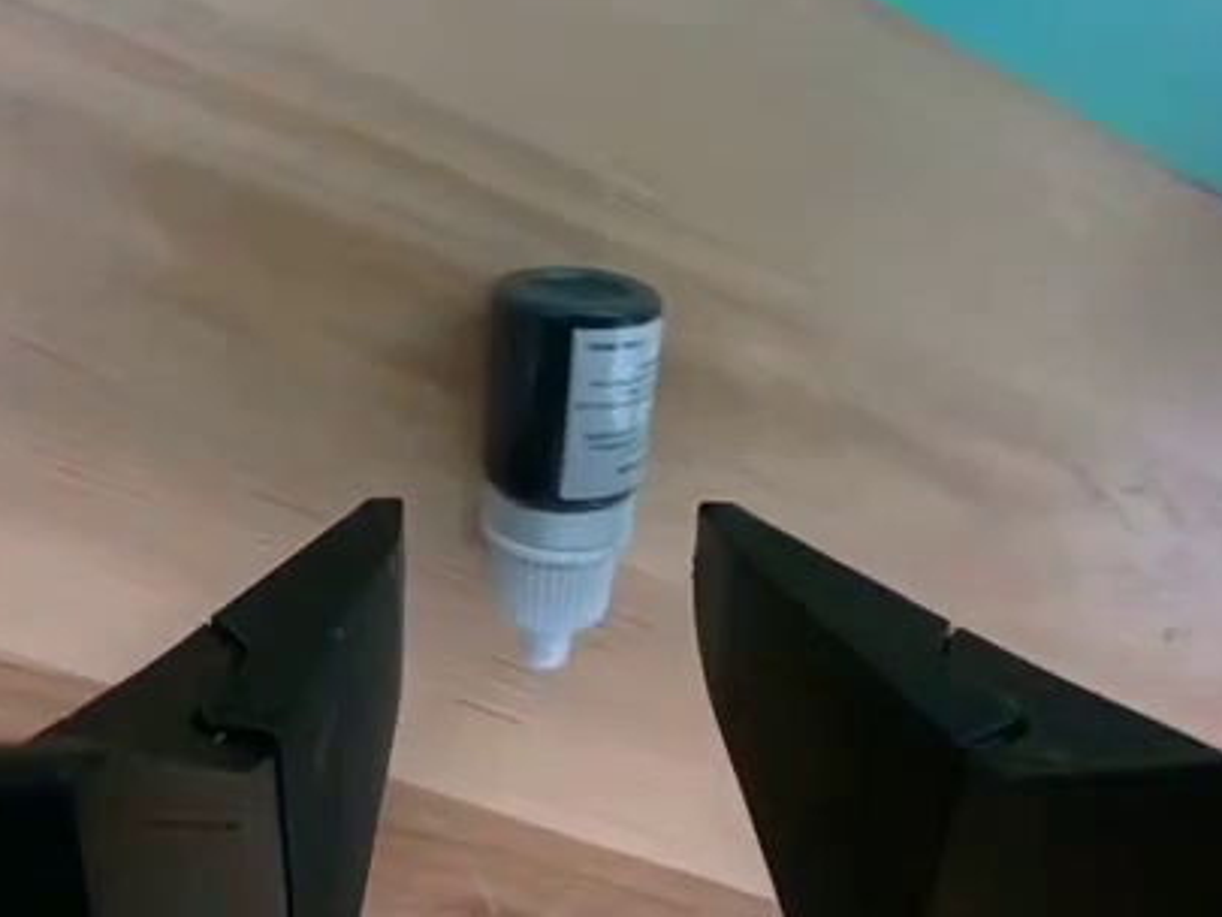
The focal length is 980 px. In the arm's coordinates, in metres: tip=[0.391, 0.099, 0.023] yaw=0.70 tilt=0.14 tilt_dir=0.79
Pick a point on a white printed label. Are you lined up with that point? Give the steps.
White printed label: pixel (611, 354)
Spot straight below the gripper: (564, 549)
Error right in the image ≈ 0.004 m
Error up in the image ≈ 0.023 m
Image right, in the arm's axes = (cos(yaw), sin(yaw)) = (cos(0.70), sin(0.70)) = (0.765, 0.644)
Image up, in the arm's axes = (-sin(yaw), cos(yaw)) = (-0.644, 0.765)
Move = error right × image right + error up × image up = 0.004 × (0.765, 0.644) + 0.023 × (-0.644, 0.765) = (-0.012, 0.020) m
New position = tip + move = (0.391, 0.099) + (-0.012, 0.020) = (0.379, 0.119) m
Length of the move = √((-0.012)² + 0.020²) = 0.023 m
Lined up (within 0.02 m)? 0.023 ≥ 0.02, so no
